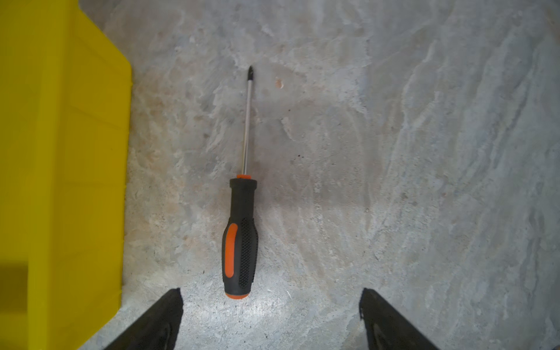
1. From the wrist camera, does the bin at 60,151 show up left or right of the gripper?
left
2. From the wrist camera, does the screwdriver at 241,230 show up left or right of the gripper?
left
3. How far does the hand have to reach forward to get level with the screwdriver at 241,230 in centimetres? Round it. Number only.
7
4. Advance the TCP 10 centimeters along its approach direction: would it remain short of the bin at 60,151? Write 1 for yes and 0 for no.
0
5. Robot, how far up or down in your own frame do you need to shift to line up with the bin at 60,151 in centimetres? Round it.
up: 5
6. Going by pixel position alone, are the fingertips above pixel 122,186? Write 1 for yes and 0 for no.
0
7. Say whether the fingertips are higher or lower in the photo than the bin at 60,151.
lower
